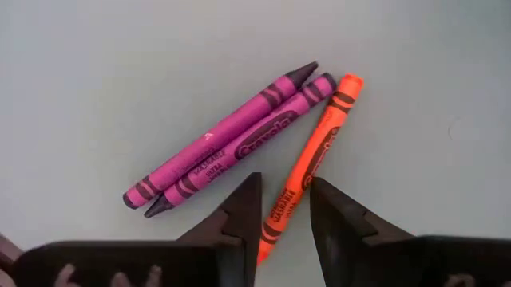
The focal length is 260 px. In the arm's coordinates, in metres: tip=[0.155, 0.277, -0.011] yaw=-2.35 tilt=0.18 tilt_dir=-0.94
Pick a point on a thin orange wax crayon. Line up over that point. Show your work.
Thin orange wax crayon: at (309, 162)
Spot straight below the gripper: (282, 188)
Offset right in the image ≈ 0.010 m
Offset up in the image ≈ 0.013 m
Image right, in the arm's axes = (cos(yaw), sin(yaw)) = (cos(-2.35), sin(-2.35)) = (-0.703, -0.711)
Image up, in the arm's axes = (-sin(yaw), cos(yaw)) = (0.711, -0.703)
Move = offset right × image right + offset up × image up = 0.010 × (-0.703, -0.711) + 0.013 × (0.711, -0.703) = (0.002, -0.016) m
New position = tip + move = (0.155, 0.277) + (0.002, -0.016) = (0.157, 0.261) m
Distance to move = √(0.002² + (-0.016)²) = 0.016 m
Lined up to begin with (within 0.02 m)? 0.016 < 0.02, so yes
